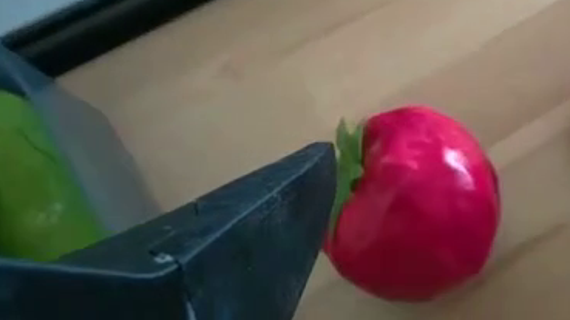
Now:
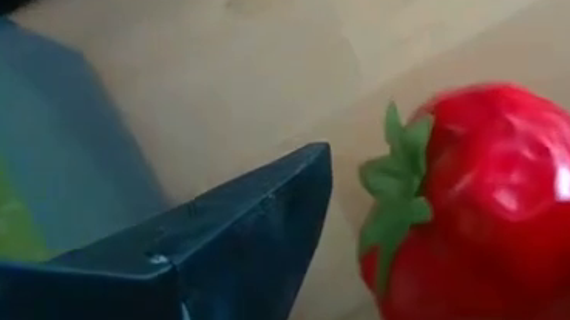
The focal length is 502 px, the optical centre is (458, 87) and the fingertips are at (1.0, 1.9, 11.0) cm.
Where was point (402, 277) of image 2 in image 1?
[346, 222]
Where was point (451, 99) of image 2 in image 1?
[380, 114]
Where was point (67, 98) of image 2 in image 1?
[96, 141]
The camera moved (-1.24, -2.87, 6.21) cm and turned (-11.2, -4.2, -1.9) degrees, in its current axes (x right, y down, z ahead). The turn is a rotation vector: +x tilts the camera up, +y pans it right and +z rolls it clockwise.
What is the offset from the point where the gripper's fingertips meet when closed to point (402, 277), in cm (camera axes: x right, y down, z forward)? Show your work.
Match in image 1: (346, 222)
Lens distortion: small
With the camera's turn undone = (346, 222) rotated by (11.2, 4.2, 1.9) degrees = (384, 117)
Shift in y = 117 - 277 = -160 px
Pixels from centre = 117 - 87 = 30 px
Depth = (focal length * move down - pixels from centre * move ahead) / shift = (502 * (-2.87) - 30 * 6.21) / (-160) = (-1440.74 - 186.3) / (-160) = -1627.04 / (-160) = 10.2 cm
Right of the camera = (x - centre x) * depth / focal length = (402 - 458) * 10.2 / 502 = -1.1 cm
Down from the camera = (y - centre y) * depth / focal length = (277 - 87) * 10.2 / 502 = 3.9 cm
From the fingertips = (right, down, depth) - fingertips = (-1.1, 3.9, 10.2) - (1.0, 1.9, 11.0) = (-2.1, 2.0, -0.8) cm
Is that point where the fingertips would close? maybe
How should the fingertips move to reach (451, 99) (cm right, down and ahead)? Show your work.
Match in image 1: (380, 114)
Lens distortion: small
With the camera's turn undone = (380, 114) rotated by (11.2, 4.2, 1.9) degrees = (418, 14)
Shift in y = 14 - 99 = -85 px
Pixels from centre = 14 - 87 = -73 px
Depth = (focal length * move down - pixels from centre * move ahead) / shift = (502 * (-2.87) - (-73) * 6.21) / (-85) = (-1440.74 - (-453.33)) / (-85) = -987.41 / (-85) = 11.6 cm
Right of the camera = (x - centre x) * depth / focal length = (451 - 458) * 11.6 / 502 = -0.2 cm
Down from the camera = (y - centre y) * depth / focal length = (99 - 87) * 11.6 / 502 = 0.3 cm
From the fingertips = (right, down, depth) - fingertips = (-0.2, 0.3, 11.6) - (1.0, 1.9, 11.0) = (-1.2, -1.6, 0.6) cm
Is that point where the fingertips would close? maybe
